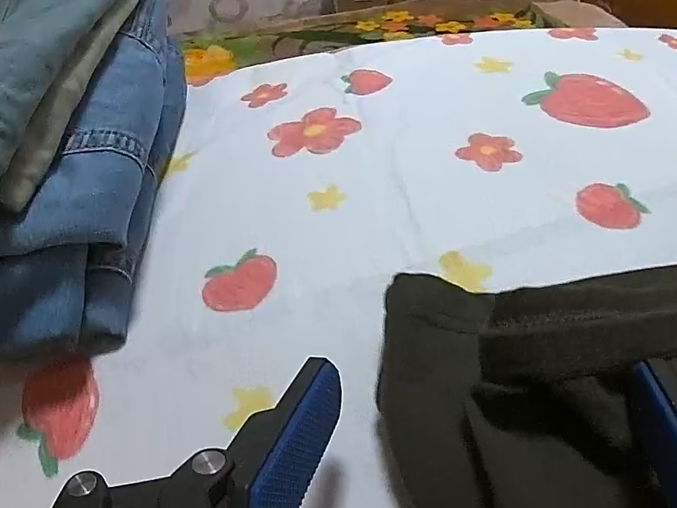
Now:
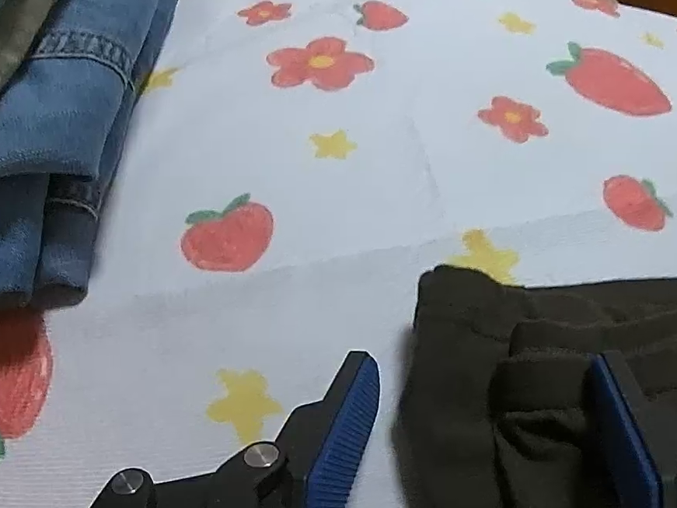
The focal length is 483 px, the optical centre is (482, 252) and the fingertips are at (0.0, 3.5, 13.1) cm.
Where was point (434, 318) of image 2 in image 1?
[397, 320]
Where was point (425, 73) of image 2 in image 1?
[407, 125]
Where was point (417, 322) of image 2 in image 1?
[386, 328]
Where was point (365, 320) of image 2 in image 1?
[355, 336]
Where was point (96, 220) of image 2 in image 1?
[131, 282]
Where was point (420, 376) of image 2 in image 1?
[389, 376]
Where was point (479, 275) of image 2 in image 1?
[445, 282]
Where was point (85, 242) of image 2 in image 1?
[123, 299]
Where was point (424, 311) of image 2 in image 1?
[390, 316]
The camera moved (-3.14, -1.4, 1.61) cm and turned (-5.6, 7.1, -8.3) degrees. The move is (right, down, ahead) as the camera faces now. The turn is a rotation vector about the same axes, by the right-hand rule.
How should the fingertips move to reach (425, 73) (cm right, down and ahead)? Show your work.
Same point in image 1: (407, 125)
Lens distortion: small
Corrected for the turn = (407, 125) rotated by (5.6, -7.1, 8.3) degrees = (365, 54)
Shift in x = 365 − 425 = -60 px
Pixels from centre = 365 − 482 = -117 px
Depth = (focal length × move right − pixels from centre × move ahead) / shift = (483 × (-3.14) − (-117) × 1.61) / (-60) = (-1516.62 − (-188.37)) / (-60) = -1328.25 / (-60) = 22.1 cm
Right of the camera ≈ -2.8 cm
Down from the camera ≈ -8.7 cm
Offset = (right, down, depth) − fingertips = (-2.8, -8.7, 22.1) − (0.0, 3.5, 13.1) = (-2.8, -12.2, 9.0) cm
Between the fingers? no
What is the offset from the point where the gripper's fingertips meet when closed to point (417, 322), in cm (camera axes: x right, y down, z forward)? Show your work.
Same point in image 1: (386, 328)
Lens distortion: small
Corrected for the turn = (386, 328) rotated by (5.6, -7.1, 8.3) degrees = (316, 263)
Shift in x = 316 − 417 = -101 px
Pixels from centre = 316 − 482 = -166 px
Depth = (focal length × move right − pixels from centre × move ahead) / shift = (483 × (-3.14) − (-166) × 1.61) / (-101) = (-1516.62 − (-267.26)) / (-101) = -1249.36 / (-101) = 12.4 cm
Right of the camera = (x − centre x) × depth / focal length = (417 − 482) × 12.4 / 483 = -1.7 cm
Down from the camera = (y − centre y) × depth / focal length = (322 − 252) × 12.4 / 483 = 1.8 cm
Offset = (right, down, depth) − fingertips = (-1.7, 1.8, 12.4) − (0.0, 3.5, 13.1) = (-1.7, -1.7, -0.7) cm
Between the fingers? maybe
